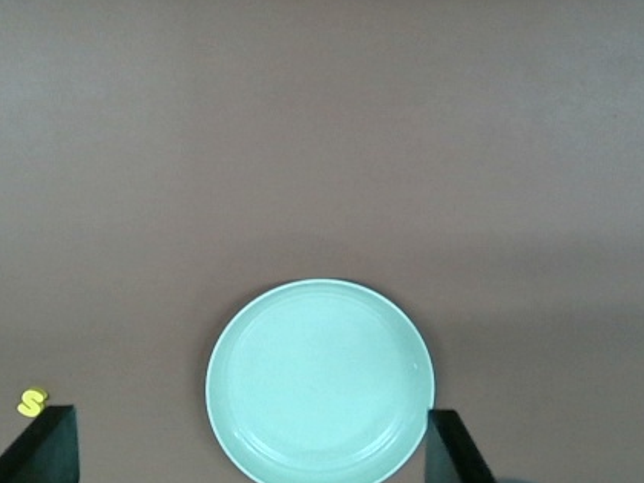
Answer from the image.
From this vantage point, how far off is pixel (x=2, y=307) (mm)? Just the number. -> 520
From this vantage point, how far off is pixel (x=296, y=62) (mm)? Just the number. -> 507
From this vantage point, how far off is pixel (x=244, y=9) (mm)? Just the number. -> 499
